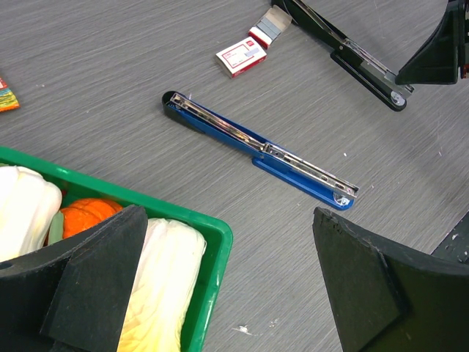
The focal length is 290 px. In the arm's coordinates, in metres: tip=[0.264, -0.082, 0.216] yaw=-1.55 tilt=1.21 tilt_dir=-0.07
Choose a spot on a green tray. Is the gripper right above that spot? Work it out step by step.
Green tray: at (212, 242)
Where the gripper would land: (198, 241)
Offset right in the picture ≈ 0.018 m
Offset up in the picture ≈ 0.002 m
Picture right, in the arm's axes = (cos(yaw), sin(yaw)) = (cos(-1.55), sin(-1.55)) = (0.021, -1.000)
Picture up, in the arm's axes = (-sin(yaw), cos(yaw)) = (1.000, 0.021)
Move = offset right × picture right + offset up × picture up = 0.018 × (0.021, -1.000) + 0.002 × (1.000, 0.021) = (0.002, -0.018) m
Target = tip + move = (0.264, -0.082) + (0.002, -0.018) = (0.266, -0.100) m
Distance to move = √(0.002² + (-0.018)²) = 0.018 m
Lined up (within 0.02 m)? 0.018 < 0.02, so yes
